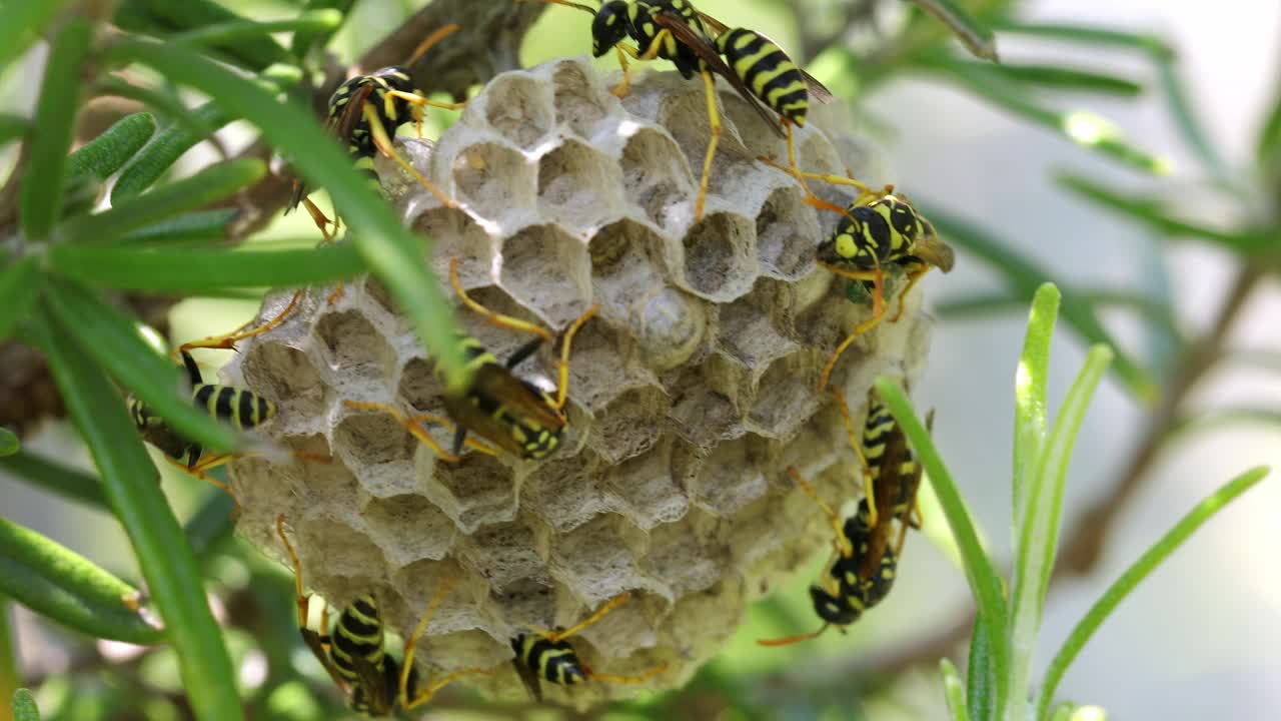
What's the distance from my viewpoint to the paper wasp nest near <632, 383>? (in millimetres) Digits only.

105

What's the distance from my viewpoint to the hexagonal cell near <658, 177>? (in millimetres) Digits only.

107

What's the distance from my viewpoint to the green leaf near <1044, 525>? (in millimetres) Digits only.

97

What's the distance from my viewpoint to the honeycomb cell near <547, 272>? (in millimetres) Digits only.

107

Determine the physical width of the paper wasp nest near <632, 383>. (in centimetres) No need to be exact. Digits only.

4

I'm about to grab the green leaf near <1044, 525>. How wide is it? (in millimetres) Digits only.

2

